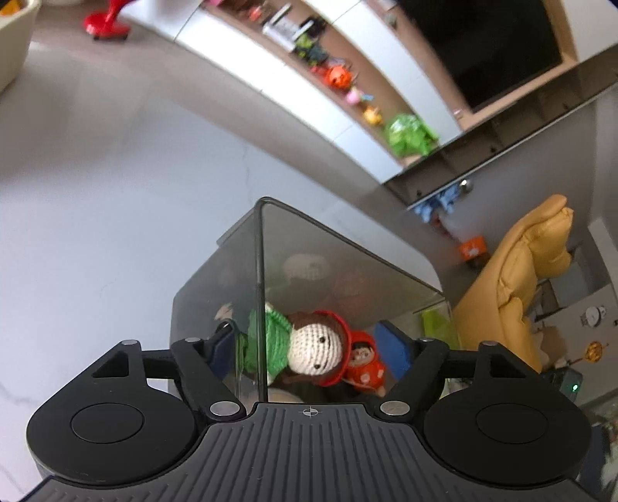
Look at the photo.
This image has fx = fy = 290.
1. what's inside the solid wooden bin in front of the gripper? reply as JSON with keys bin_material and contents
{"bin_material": "see-through smoky plastic, not solid wood", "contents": "knitted-looking toys"}
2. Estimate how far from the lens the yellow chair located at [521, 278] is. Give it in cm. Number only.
94.4
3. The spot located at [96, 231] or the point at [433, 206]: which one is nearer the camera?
spot located at [96, 231]
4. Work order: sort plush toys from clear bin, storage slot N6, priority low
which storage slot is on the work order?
slot N6
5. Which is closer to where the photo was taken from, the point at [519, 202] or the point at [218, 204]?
point at [218, 204]
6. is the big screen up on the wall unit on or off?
looks off, it's dark
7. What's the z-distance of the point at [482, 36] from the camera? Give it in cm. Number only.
110.2
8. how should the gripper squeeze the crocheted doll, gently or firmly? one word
Gently
